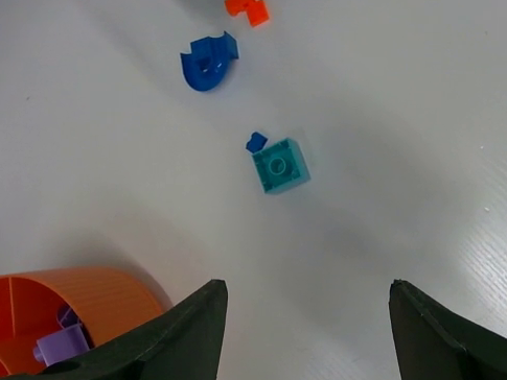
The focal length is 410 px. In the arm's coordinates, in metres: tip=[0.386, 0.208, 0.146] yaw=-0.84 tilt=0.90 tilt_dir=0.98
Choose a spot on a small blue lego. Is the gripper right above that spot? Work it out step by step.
Small blue lego: pixel (206, 67)
Spot straight below the gripper: (373, 260)
Offset right in the image ≈ -0.132 m
Offset up in the image ≈ 0.155 m
Image right, in the arm's axes = (cos(yaw), sin(yaw)) = (cos(-0.84), sin(-0.84)) = (0.667, -0.745)
Image up, in the arm's axes = (-sin(yaw), cos(yaw)) = (0.745, 0.667)
Move = offset right · image right + offset up · image up = -0.132 · (0.667, -0.745) + 0.155 · (0.745, 0.667) = (0.027, 0.202) m
Target = tip + move = (0.386, 0.208) + (0.027, 0.202) = (0.413, 0.410) m
Length of the move = √(0.027² + 0.202²) = 0.204 m
Lined up (within 0.02 m)? 0.204 ≥ 0.02, so no
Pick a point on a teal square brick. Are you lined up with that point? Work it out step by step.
Teal square brick: pixel (282, 171)
Spot straight below the gripper: (373, 260)
Offset right in the image ≈ -0.062 m
Offset up in the image ≈ 0.065 m
Image right, in the arm's axes = (cos(yaw), sin(yaw)) = (cos(-0.84), sin(-0.84)) = (0.667, -0.745)
Image up, in the arm's axes = (-sin(yaw), cos(yaw)) = (0.745, 0.667)
Move = offset right · image right + offset up · image up = -0.062 · (0.667, -0.745) + 0.065 · (0.745, 0.667) = (0.007, 0.090) m
Target = tip + move = (0.386, 0.208) + (0.007, 0.090) = (0.393, 0.298) m
Length of the move = √(0.007² + 0.090²) = 0.090 m
Lined up (within 0.02 m)? 0.090 ≥ 0.02, so no
